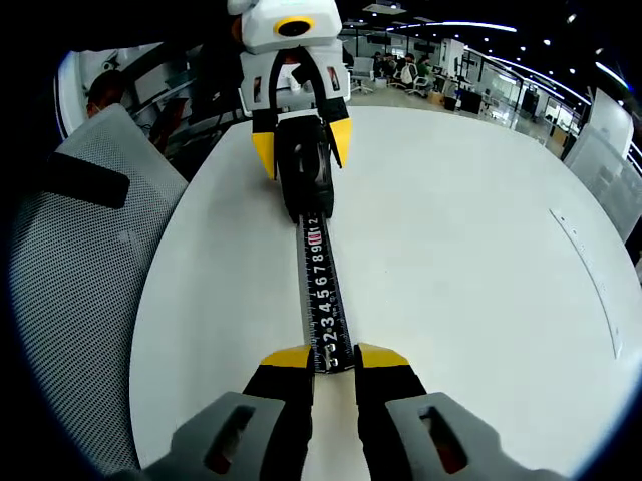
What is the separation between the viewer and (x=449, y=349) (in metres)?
0.119

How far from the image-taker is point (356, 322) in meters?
0.139

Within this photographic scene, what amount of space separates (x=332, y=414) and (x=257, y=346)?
6.8 centimetres

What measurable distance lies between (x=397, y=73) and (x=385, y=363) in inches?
222.59

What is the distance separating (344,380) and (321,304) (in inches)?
2.06

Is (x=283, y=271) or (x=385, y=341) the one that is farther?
(x=283, y=271)

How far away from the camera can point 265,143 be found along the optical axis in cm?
16.9

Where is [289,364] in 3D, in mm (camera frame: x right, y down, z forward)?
(-17, 51, 82)

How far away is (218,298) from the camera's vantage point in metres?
0.153

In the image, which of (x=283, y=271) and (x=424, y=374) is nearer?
(x=424, y=374)

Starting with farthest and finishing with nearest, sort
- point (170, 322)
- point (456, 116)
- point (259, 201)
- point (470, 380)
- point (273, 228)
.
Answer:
point (456, 116) → point (259, 201) → point (273, 228) → point (170, 322) → point (470, 380)

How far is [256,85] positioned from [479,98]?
5.341 meters

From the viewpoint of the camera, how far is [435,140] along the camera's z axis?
0.328 meters

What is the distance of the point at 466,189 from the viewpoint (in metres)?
0.230

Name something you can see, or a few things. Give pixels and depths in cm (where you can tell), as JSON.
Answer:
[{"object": "black tape measure case", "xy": [303, 165], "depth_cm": 15.8}, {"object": "grey mesh chair", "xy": [70, 272]}]

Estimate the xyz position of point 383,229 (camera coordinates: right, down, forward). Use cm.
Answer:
(5.0, -1.5, 19.0)

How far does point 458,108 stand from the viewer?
3164mm

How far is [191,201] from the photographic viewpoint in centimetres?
24.0
